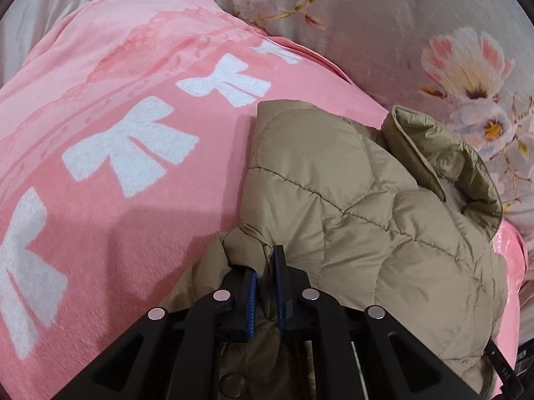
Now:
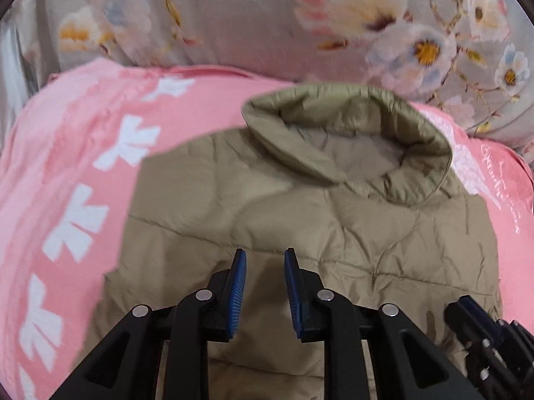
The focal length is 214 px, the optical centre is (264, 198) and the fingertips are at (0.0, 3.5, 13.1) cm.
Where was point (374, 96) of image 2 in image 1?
[466, 150]
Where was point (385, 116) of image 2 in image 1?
[464, 170]
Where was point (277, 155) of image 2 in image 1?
[416, 165]
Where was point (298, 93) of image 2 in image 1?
[427, 122]
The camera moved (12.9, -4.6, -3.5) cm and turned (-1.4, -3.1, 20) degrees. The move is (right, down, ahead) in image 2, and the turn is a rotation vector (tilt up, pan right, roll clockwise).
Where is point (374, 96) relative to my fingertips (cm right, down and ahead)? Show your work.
In image 1: (466, 150)
Lens distortion: too large to triangulate
Depth ~ 22.1 cm
Right of the camera ~ 13.8 cm
Down from the camera ~ -12.9 cm
From the fingertips = (right, down, depth) - fingertips = (13.8, -12.9, 22.1) - (0.0, 3.5, 13.1) = (13.8, -16.4, 9.0) cm
If I closed now, would that point be between the fingertips? no
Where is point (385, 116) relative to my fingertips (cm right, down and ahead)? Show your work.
In image 1: (464, 170)
Lens distortion: too large to triangulate
Depth ~ 23.2 cm
Right of the camera ~ 15.6 cm
Down from the camera ~ -10.7 cm
From the fingertips = (right, down, depth) - fingertips = (15.6, -10.7, 23.2) - (0.0, 3.5, 13.1) = (15.6, -14.2, 10.1) cm
If I closed now, would that point be between the fingertips? no
